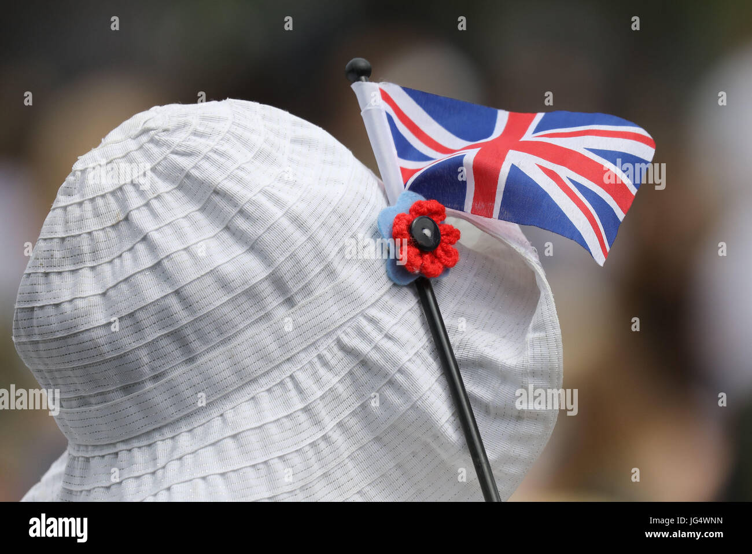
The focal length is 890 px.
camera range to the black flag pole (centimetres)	45
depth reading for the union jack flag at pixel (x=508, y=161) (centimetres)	47
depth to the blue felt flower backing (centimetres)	45
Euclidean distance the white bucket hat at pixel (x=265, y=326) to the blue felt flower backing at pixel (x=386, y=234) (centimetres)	8
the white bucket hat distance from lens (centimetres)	43
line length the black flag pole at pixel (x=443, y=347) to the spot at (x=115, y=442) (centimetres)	17
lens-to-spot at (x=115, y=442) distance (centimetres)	44
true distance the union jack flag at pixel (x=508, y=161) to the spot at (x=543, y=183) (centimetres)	2
